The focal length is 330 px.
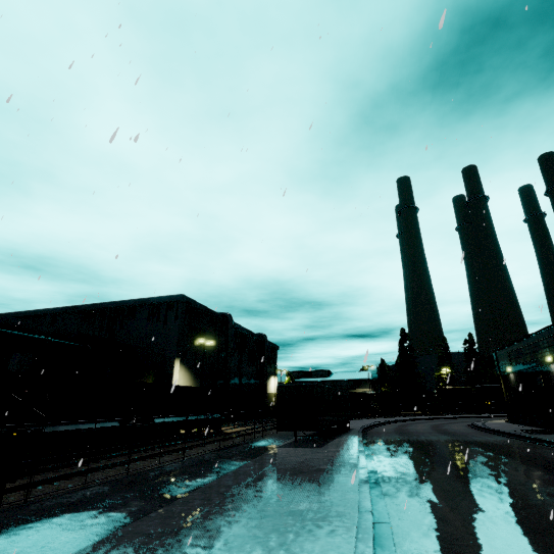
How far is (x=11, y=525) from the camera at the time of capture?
8.25m

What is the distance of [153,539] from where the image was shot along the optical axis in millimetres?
6485

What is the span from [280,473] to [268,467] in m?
1.45

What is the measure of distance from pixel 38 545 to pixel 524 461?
1827 cm

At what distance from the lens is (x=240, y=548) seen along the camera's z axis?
5868 mm

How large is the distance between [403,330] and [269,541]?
258 ft

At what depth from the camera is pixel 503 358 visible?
3483 cm

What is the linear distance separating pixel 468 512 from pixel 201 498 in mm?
7194

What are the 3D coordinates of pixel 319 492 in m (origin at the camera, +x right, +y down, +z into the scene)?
(1.30, 6.45, 9.38)

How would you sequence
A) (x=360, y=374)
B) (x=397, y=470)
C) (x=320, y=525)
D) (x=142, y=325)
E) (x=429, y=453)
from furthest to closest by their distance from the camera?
(x=360, y=374) > (x=142, y=325) > (x=429, y=453) > (x=397, y=470) > (x=320, y=525)

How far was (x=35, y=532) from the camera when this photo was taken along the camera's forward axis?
791cm

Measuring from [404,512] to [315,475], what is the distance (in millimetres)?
4059

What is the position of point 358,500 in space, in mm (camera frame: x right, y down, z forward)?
(2200, 6037, 8389)

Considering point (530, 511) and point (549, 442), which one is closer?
point (530, 511)

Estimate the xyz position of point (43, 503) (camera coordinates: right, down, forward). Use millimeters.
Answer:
(-6901, 6842, 9975)

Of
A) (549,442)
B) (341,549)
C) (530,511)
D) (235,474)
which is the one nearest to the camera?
(341,549)

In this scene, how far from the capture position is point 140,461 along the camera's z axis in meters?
15.9

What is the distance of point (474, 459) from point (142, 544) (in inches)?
614

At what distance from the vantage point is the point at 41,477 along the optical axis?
12924 mm

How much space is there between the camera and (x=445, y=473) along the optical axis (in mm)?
12320

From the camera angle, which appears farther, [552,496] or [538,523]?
[552,496]

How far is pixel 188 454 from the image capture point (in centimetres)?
1830

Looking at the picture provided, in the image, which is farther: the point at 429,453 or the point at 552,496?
the point at 429,453
